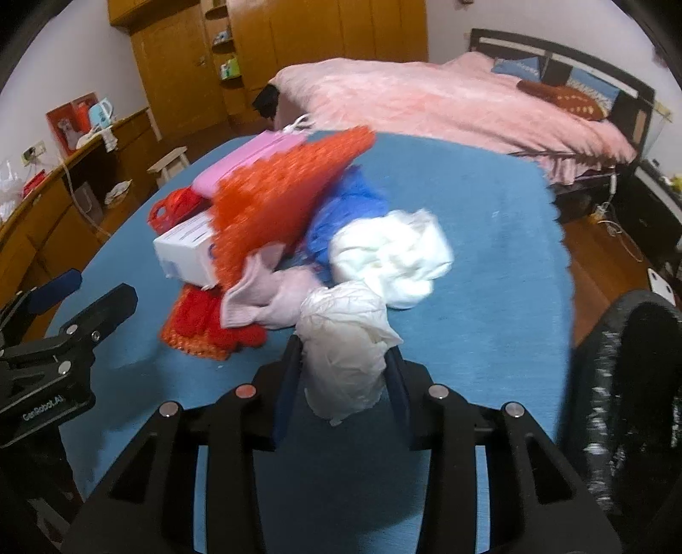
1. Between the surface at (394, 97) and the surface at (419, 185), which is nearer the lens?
surface at (419, 185)
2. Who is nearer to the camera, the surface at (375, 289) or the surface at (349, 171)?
surface at (375, 289)
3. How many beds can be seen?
One bed
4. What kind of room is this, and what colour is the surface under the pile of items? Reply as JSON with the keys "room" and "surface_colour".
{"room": "bedroom", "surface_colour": "blue"}
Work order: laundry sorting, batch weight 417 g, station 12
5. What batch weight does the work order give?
417 g
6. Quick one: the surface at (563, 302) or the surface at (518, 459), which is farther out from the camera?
surface at (563, 302)
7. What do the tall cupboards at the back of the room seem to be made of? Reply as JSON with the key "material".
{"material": "wood"}
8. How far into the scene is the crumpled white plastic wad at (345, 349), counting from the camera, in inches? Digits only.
3.8
